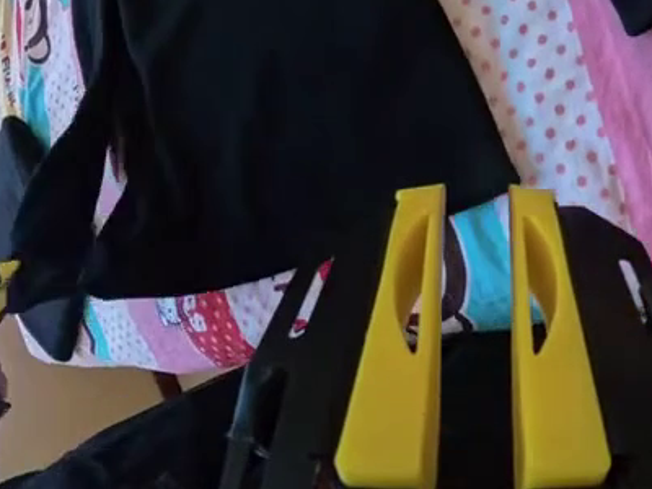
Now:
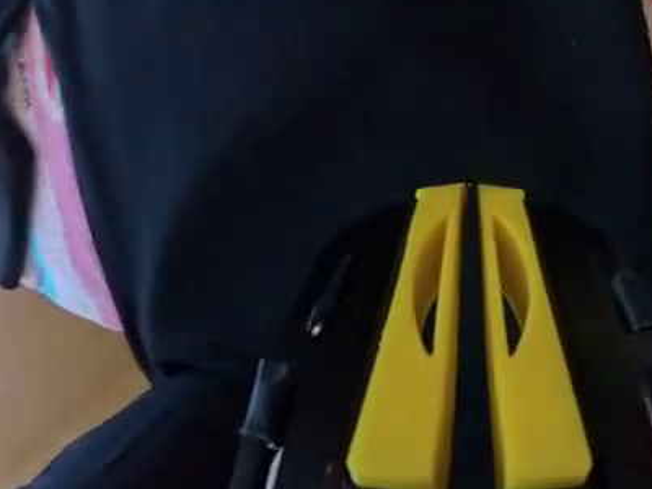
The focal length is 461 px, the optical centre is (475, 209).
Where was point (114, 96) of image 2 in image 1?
[183, 160]
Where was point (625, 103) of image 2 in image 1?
[471, 88]
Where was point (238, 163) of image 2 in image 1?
[271, 176]
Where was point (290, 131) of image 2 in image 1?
[301, 148]
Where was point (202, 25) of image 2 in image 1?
[245, 101]
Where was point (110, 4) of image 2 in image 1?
[179, 101]
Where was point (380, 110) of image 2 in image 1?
[349, 124]
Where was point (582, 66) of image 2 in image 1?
[445, 76]
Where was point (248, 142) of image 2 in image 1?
[277, 161]
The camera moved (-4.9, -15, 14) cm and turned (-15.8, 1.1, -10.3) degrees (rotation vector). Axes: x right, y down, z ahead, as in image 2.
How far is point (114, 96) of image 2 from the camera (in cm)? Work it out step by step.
Match in image 1: (183, 160)
Lens distortion: too large to triangulate
Estimated depth ≈ 26.4 cm
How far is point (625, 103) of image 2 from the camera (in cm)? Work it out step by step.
Match in image 1: (471, 88)
Lens distortion: small
With the camera's turn undone = (471, 88) rotated by (15.8, -1.1, 10.3) degrees = (498, -61)
Parallax in y = -61 − 103 = -164 px
Pixels from centre = -61 − 209 = -270 px
Depth = (focal length × move down − pixels from centre × move ahead) / parallax = (461 × (-15) − (-270) × 14) / (-164) = (-6915 − (-3780)) / (-164) = -3135 / (-164) = 19.1 cm
